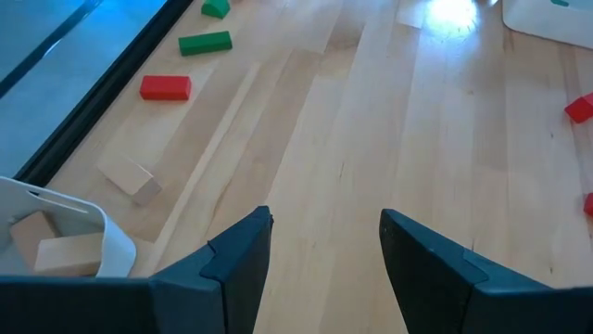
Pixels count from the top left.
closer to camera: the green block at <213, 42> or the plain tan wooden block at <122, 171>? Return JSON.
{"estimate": "plain tan wooden block"}
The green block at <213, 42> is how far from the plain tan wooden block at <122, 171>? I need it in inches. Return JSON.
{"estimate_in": 9}
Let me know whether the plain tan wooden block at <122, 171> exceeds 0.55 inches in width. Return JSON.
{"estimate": true}
